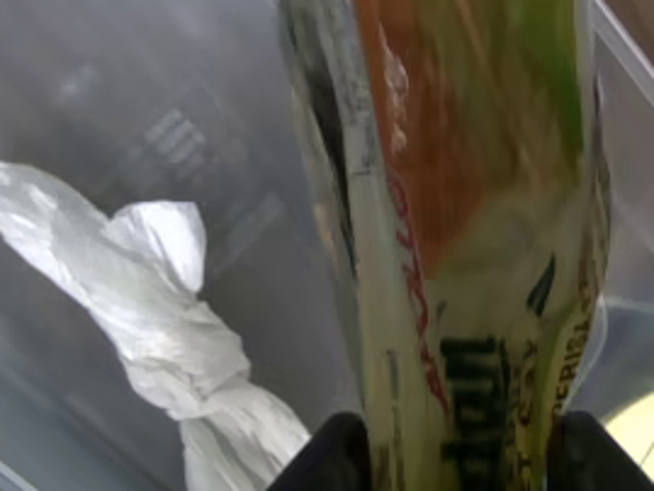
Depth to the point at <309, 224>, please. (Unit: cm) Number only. 22.8
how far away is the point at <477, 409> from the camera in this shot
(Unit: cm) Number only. 7.9
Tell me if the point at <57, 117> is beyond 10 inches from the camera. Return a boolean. false
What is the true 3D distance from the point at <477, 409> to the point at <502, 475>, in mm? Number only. 7
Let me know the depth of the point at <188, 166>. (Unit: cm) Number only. 21.8
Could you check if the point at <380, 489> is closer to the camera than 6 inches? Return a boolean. true
